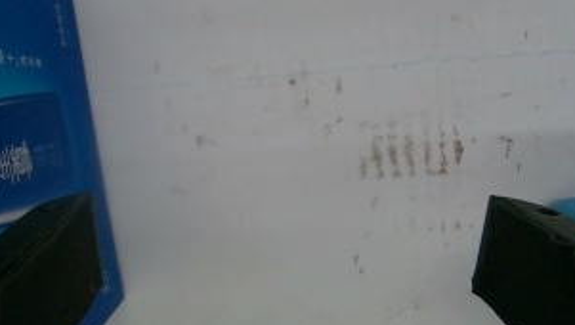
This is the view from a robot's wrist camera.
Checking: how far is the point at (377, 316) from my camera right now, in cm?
32.1 cm.
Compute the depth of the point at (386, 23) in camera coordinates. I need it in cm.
28.6 cm.
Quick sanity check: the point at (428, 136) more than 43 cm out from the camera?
No.
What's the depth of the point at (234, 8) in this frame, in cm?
28.0 cm.
